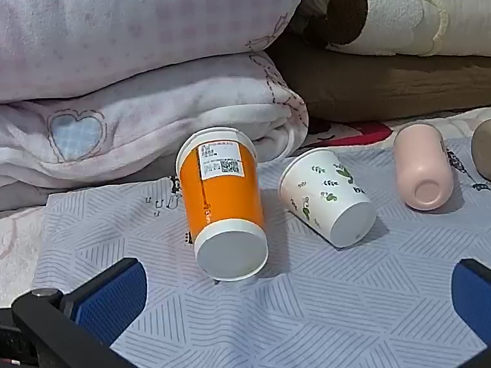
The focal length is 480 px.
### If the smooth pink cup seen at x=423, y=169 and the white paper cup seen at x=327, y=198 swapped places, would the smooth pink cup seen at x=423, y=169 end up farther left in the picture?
Yes.

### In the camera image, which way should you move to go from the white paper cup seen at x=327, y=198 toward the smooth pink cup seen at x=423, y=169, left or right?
Right.

